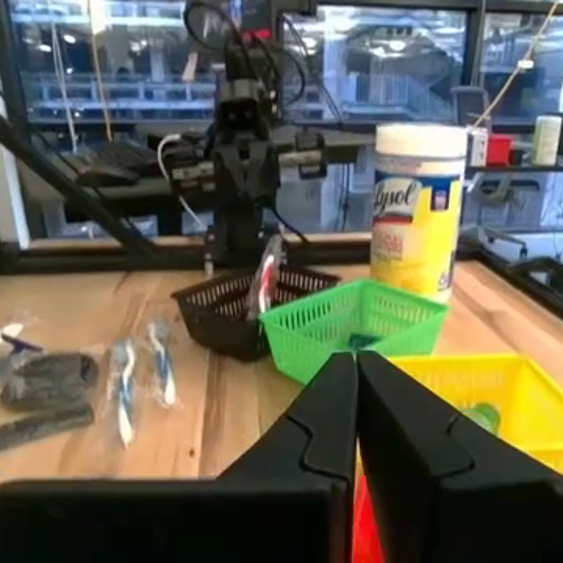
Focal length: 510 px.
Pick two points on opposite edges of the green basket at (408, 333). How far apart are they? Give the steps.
Physical span ≈ 17.6 cm
Edges: (270, 347), (440, 305)
Span in pixels = √((440 - 270)² + (347 - 305)²) = 175 px
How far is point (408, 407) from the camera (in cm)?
7.6
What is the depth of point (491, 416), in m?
0.376
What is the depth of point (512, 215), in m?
3.864
